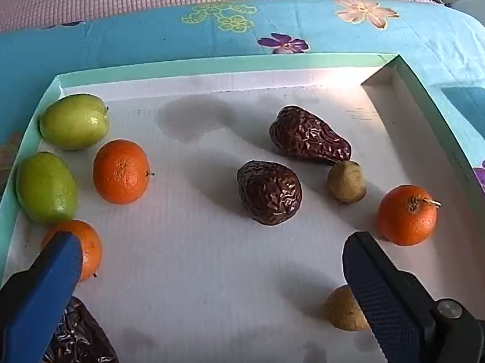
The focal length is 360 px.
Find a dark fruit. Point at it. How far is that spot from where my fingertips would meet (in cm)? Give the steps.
Where the fingertips would meet: at (212, 236), depth ≈ 12.9 cm
Dark fruit: at (298, 132), depth ≈ 21.8 cm
Ahead = object depth - fingertip depth = 21.8 - 12.9 = 8.9 cm
Right of the fingertips ≈ 5.4 cm
Down from the fingertips ≈ -4.0 cm
Straight-line distance = sqrt(ahead^2 + right^2 + down^2) = sqrt(8.9^2 + 5.4^2 + (-4.0)^2) = 11.2 cm
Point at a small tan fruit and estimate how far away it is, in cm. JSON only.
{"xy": [340, 309], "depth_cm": 14.9}
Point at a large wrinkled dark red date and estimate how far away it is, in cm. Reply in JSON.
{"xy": [80, 349], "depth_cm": 14.0}
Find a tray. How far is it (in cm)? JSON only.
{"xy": [206, 301], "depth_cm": 17.5}
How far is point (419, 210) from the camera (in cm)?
17.0
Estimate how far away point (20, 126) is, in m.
0.278
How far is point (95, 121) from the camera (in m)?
0.235
